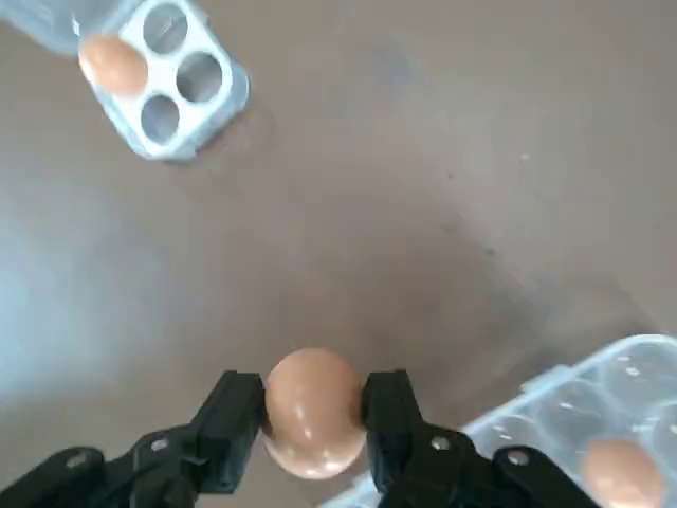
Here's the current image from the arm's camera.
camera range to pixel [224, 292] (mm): 354
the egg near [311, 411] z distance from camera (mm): 122
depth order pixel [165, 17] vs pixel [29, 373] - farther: pixel [29, 373]
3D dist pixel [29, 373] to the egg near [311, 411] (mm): 449
